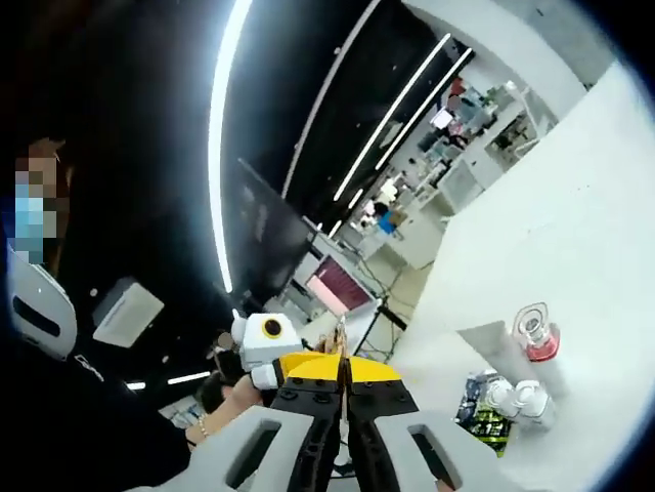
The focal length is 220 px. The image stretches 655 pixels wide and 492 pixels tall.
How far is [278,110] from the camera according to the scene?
2.163 meters

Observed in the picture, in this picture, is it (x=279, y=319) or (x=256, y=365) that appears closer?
(x=256, y=365)

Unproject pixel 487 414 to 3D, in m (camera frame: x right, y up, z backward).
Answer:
(0.224, -0.243, -0.205)

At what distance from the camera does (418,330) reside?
62.9 centimetres

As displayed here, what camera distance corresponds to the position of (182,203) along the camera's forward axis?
1971 millimetres

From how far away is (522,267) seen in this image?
0.374 m

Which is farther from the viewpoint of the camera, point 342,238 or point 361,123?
point 342,238

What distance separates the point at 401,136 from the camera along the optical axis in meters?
4.857

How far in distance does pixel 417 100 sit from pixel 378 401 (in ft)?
20.328

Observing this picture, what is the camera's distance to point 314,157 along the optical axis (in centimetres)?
373.7

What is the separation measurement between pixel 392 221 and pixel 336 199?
8.040ft

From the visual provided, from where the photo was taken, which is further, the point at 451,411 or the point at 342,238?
the point at 342,238

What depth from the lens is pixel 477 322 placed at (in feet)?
1.345

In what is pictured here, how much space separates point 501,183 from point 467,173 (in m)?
1.012

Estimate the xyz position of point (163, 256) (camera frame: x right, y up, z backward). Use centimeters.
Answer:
(-236.3, -0.9, -215.3)

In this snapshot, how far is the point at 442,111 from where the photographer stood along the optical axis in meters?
3.871

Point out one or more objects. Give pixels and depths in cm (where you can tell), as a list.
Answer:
- tube (539, 341)
- lit monitor (335, 283): 81.9 cm
- gold foil packet (341, 335)

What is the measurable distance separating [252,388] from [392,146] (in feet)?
18.957
